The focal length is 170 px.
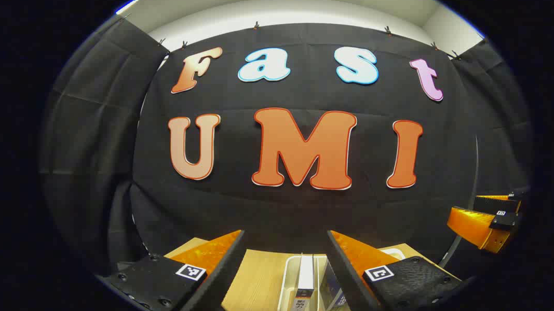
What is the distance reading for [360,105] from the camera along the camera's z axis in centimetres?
53.9

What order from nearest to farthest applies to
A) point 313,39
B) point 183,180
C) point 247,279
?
point 247,279, point 313,39, point 183,180

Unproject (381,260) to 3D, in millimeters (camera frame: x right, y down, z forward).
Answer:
(67, 79, 71)

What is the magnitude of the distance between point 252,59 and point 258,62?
47 mm

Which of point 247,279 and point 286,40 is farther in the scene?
point 286,40

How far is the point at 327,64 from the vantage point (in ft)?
1.807

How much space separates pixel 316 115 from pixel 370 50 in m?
0.465

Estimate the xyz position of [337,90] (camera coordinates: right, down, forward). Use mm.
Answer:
(225, -279, 549)

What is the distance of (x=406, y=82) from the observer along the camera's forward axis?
1.605 feet

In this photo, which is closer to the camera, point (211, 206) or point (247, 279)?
point (247, 279)

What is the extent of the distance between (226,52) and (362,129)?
0.744 metres

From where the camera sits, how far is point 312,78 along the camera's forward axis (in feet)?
1.854

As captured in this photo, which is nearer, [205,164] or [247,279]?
[247,279]

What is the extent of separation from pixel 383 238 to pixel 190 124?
3.512 ft

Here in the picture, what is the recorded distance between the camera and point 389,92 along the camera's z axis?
512mm

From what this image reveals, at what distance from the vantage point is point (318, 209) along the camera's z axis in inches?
23.72

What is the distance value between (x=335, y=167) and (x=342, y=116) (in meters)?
0.211

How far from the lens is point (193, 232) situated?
718mm

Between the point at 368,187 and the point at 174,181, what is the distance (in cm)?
87.6

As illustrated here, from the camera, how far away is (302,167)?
1.918 ft

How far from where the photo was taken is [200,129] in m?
0.659

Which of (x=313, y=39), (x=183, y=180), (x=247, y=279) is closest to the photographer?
(x=247, y=279)

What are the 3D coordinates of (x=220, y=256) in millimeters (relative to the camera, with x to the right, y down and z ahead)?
(-40, 79, 90)
